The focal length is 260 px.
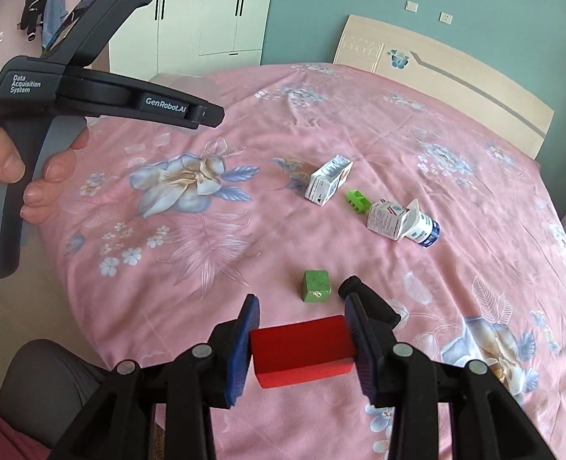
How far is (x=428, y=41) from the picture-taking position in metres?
1.30

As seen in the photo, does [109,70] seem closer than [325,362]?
No

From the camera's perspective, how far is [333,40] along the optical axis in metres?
1.81

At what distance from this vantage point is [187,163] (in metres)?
0.50

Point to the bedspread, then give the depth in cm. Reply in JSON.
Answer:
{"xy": [219, 301], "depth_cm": 29.0}

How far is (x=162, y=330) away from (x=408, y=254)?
377mm

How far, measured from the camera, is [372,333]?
83mm

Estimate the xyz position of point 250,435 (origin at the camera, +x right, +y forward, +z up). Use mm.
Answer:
(-36, 193, -199)

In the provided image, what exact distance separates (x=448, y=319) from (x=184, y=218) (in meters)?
0.41

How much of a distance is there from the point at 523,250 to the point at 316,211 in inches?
21.90

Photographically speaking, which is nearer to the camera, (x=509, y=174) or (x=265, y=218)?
(x=265, y=218)

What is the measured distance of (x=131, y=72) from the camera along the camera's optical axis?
1411 mm

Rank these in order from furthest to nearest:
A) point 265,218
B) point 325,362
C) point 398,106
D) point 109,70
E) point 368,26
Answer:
point 368,26, point 109,70, point 398,106, point 265,218, point 325,362

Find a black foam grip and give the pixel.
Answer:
[368, 301]

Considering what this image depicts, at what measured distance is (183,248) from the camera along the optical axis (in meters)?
0.33

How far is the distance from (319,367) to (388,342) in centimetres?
2.8

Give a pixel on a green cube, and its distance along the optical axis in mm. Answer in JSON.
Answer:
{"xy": [316, 286], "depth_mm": 301}

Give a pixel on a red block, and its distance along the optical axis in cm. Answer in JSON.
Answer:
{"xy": [302, 351], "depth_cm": 9.0}

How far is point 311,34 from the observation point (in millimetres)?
1879

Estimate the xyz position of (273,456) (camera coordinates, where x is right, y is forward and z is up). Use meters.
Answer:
(-0.014, 0.180, -0.218)

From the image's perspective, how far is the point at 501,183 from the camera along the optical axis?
711 millimetres
